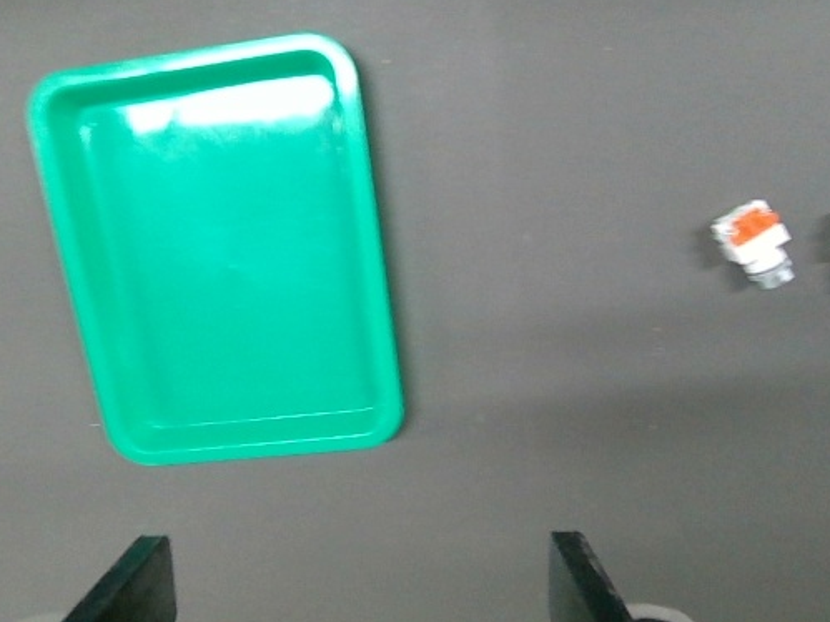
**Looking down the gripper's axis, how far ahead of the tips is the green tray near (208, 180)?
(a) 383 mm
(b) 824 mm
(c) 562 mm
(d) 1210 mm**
(a)

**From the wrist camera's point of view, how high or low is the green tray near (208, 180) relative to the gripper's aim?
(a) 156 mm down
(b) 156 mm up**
(b)

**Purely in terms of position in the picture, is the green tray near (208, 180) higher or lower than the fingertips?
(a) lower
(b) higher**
(b)

